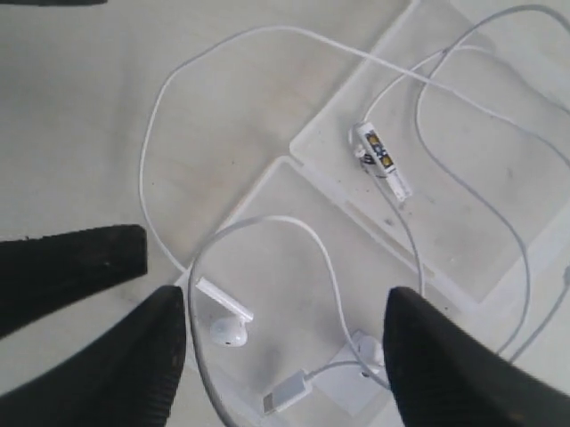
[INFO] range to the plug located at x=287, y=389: 184 mm
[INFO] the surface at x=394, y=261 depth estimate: 188 mm
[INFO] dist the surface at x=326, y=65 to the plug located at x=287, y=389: 136 mm
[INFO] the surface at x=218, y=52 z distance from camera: 184 mm
